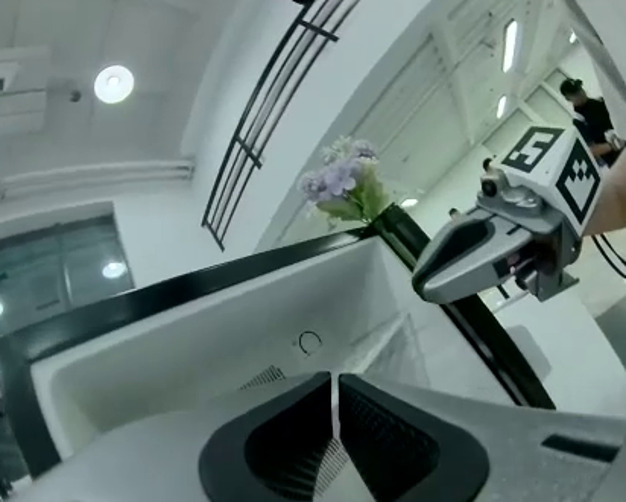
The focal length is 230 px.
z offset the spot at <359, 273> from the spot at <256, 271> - 16.7 cm
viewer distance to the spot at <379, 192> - 33.8 cm
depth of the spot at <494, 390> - 24.4 cm
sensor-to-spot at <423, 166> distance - 426.3 cm
